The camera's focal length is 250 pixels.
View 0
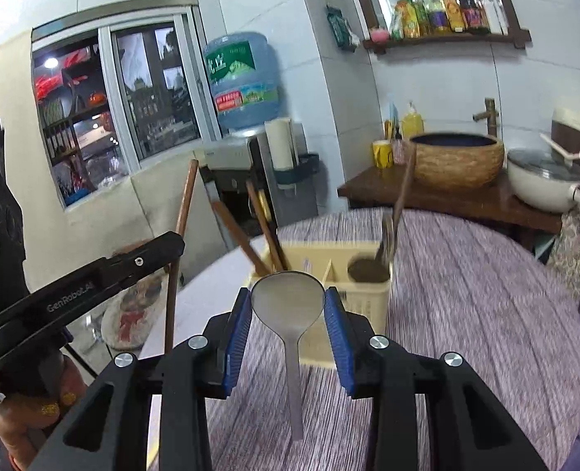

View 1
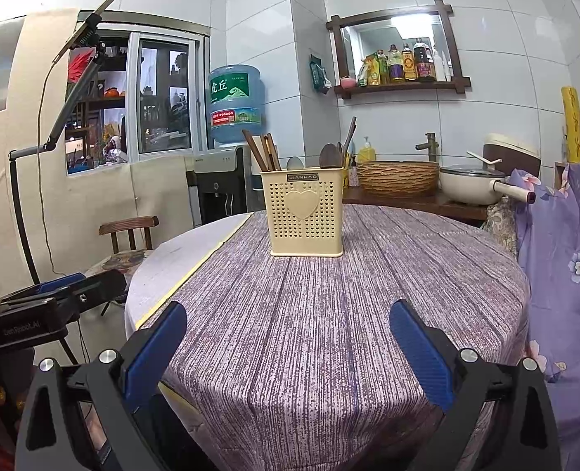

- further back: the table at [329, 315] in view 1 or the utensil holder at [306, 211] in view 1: The utensil holder
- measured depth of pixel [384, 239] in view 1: 19.9 inches
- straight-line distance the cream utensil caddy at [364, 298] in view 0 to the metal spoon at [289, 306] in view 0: 4.5 inches
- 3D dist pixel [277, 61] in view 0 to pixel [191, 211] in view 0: 29.1 inches
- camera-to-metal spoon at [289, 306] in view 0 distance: 5.1 inches
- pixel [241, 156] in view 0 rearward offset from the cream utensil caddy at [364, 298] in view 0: 24.6 inches
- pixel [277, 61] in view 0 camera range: 33.7 inches
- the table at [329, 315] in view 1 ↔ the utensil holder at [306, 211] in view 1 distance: 7.9 inches
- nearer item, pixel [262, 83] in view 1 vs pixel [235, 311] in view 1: Pixel [235, 311] in view 1
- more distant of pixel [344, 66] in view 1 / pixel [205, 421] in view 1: Pixel [344, 66] in view 1
